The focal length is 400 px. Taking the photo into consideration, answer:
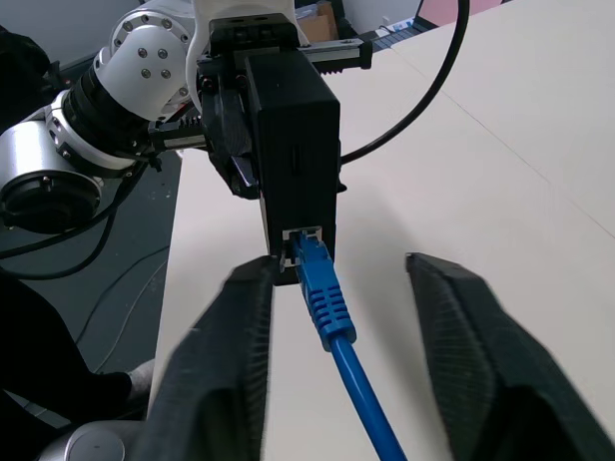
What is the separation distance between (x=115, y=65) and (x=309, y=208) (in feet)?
0.53

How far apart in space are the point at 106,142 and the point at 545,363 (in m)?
0.25

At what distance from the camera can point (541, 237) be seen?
0.32 meters

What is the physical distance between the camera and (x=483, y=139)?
1.388ft

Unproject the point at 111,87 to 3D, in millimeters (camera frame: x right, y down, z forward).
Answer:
(-112, -82, 221)

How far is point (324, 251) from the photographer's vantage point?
0.419 feet

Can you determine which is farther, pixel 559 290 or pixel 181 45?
pixel 559 290

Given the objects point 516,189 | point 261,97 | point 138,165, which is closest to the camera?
point 261,97

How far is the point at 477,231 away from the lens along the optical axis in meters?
0.34

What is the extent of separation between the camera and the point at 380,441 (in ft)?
0.28

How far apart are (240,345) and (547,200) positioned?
357mm

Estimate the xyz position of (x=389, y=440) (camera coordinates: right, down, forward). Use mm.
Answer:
(18, 46, 85)

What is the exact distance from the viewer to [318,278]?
11.7 centimetres

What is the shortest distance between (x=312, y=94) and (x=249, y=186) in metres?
0.04

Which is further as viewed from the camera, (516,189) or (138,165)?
(516,189)

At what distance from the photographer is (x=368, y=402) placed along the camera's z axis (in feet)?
0.29

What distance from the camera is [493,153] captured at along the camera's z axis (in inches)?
15.90

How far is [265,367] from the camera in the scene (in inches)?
2.76

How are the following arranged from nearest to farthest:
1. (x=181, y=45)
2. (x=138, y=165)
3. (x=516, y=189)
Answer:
(x=181, y=45), (x=138, y=165), (x=516, y=189)

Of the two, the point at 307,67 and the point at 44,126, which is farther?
the point at 44,126

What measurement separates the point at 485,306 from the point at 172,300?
14.06 inches

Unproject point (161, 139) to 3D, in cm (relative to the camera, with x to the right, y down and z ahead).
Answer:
(-8.3, -5.2, 22.0)
